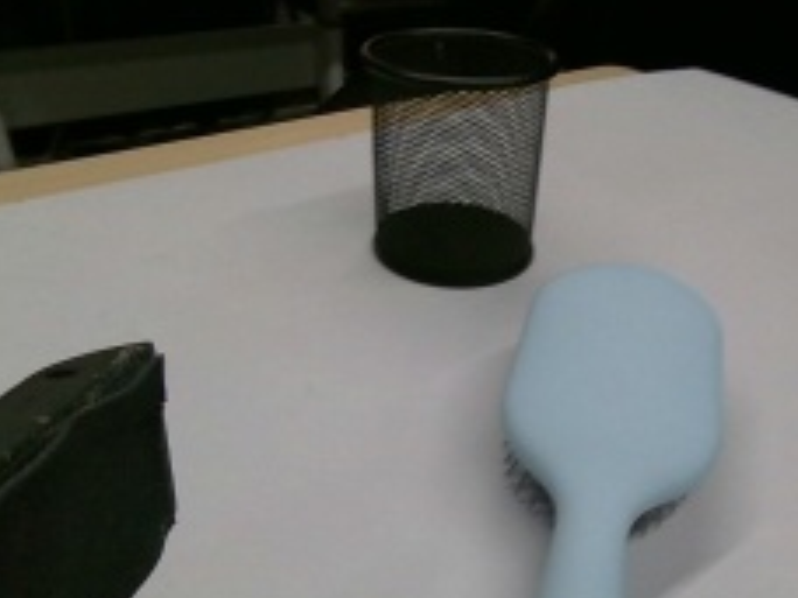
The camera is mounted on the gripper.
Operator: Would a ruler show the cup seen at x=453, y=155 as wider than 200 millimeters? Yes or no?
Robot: No.
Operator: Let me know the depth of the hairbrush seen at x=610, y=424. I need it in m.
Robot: I'd say 0.235 meters.
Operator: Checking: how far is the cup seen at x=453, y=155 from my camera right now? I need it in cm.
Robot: About 32.7 centimeters.
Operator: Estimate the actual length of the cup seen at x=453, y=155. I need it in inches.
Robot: It's about 5.0 inches long.
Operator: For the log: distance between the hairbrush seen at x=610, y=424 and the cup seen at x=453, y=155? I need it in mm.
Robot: That's roughly 153 millimeters.
